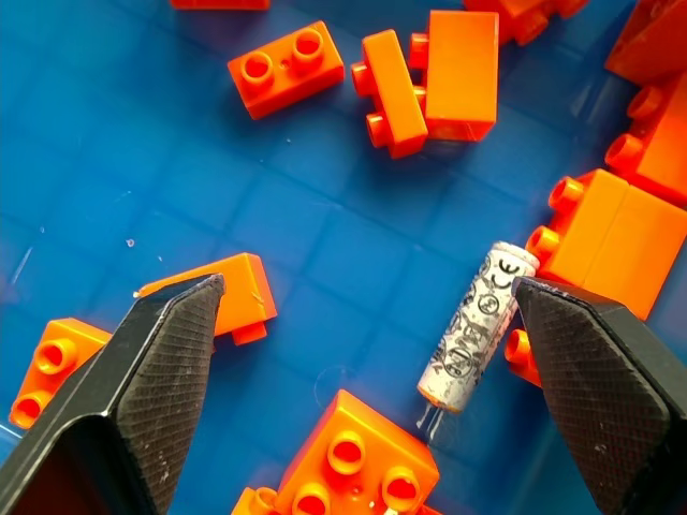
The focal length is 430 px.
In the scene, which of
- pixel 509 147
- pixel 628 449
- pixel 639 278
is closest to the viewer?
pixel 628 449

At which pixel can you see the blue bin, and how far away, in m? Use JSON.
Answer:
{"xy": [139, 140], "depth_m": 0.139}

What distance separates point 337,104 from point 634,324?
104 mm

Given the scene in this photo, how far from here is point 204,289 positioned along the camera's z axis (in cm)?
9.2

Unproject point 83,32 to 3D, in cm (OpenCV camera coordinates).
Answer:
(-8.7, -7.6, 14.2)

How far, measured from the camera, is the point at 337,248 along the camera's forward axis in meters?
0.136

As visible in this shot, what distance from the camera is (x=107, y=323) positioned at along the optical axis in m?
0.135

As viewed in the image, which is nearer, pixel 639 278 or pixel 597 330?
pixel 597 330

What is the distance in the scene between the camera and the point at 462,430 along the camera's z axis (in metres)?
0.130

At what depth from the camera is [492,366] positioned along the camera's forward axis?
0.132m

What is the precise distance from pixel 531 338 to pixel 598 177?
0.055 meters

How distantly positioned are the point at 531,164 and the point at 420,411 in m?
0.086

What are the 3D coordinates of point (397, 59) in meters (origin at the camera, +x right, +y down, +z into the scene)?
(0.017, -0.057, 0.122)

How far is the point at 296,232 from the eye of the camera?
0.136 metres

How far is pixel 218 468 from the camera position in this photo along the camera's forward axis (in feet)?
0.432

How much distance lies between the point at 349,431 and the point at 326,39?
0.372 feet

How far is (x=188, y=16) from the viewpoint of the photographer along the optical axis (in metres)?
0.141

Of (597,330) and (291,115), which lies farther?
(291,115)
